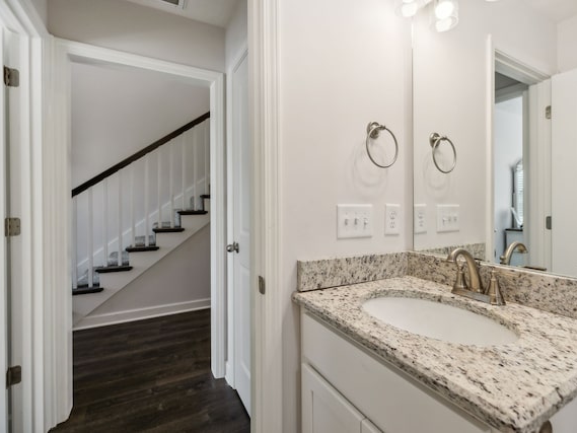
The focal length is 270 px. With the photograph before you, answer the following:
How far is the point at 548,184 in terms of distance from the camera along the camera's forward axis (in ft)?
2.78

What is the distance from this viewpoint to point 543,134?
855 millimetres

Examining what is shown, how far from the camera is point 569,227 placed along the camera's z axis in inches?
31.6

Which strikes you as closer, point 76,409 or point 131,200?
point 76,409

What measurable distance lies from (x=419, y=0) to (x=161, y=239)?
296 cm

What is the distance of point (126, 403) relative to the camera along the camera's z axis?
163cm

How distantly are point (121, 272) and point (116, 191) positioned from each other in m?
0.91

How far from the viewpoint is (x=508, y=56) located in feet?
3.19

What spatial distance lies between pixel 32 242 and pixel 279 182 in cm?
135

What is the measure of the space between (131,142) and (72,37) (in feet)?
6.83

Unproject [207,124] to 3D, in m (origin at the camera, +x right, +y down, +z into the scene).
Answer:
(-1.02, -1.16, 3.44)

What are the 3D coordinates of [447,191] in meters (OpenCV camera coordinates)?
(0.68, -0.11, 1.17)

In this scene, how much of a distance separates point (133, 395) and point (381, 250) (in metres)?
1.75

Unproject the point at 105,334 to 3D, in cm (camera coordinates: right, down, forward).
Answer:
(-171, 110, 256)

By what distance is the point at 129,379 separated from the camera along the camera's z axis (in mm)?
1854

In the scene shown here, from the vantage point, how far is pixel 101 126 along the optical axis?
330cm

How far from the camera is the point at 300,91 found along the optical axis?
0.97m

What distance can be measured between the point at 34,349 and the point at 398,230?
1859 millimetres

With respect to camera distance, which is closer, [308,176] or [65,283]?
[308,176]

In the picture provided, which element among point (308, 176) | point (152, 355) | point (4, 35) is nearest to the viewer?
point (308, 176)

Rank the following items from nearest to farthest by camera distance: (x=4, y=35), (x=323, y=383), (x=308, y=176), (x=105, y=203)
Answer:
(x=323, y=383) < (x=308, y=176) < (x=4, y=35) < (x=105, y=203)

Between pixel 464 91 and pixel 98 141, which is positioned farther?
pixel 98 141

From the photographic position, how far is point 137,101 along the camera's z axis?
137 inches
